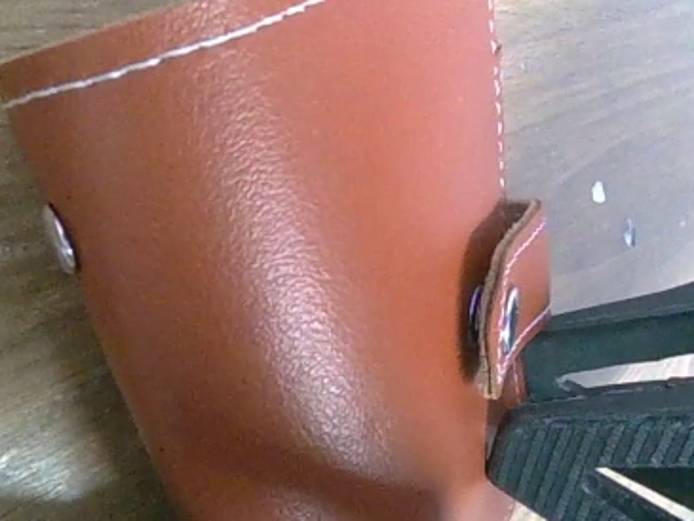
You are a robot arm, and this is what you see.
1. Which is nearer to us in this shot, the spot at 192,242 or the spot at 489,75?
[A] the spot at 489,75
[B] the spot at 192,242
[B]
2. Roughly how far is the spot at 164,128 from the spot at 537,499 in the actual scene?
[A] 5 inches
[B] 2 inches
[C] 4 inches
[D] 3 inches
[C]
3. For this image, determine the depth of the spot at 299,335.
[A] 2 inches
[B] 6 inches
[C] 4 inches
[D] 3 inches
[D]
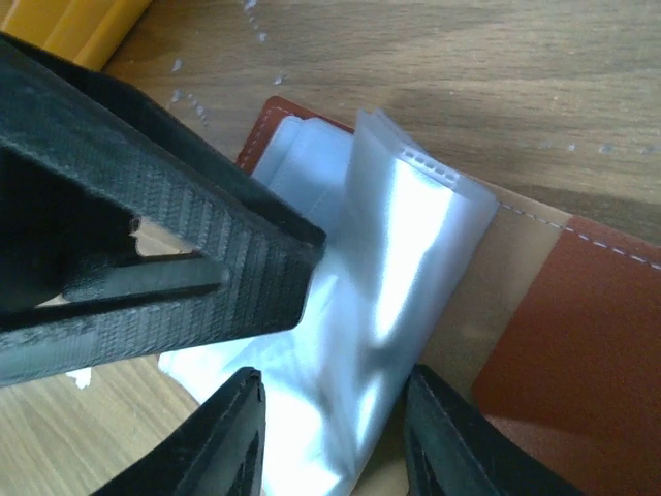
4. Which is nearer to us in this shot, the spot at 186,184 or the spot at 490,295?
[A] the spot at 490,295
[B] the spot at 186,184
[B]
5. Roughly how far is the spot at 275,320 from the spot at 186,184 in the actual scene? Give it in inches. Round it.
1 inch
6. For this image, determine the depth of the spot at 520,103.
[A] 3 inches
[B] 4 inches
[B]
